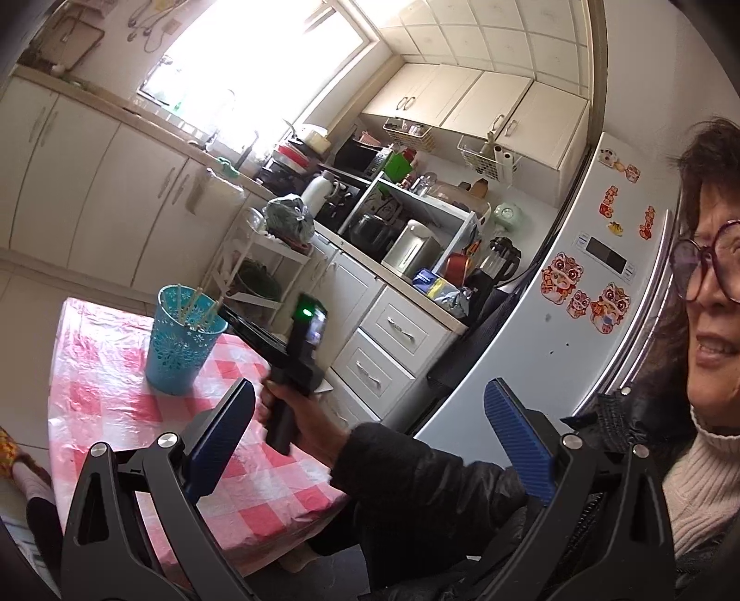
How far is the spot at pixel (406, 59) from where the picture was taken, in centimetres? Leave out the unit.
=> 166.0
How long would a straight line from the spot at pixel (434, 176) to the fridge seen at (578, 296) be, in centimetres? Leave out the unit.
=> 132.0
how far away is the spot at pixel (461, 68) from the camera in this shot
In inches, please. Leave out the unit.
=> 55.8
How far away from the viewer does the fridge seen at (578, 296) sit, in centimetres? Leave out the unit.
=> 66.7
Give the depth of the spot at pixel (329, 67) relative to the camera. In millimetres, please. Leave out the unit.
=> 1539
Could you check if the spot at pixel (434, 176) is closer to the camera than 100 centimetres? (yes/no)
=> No.
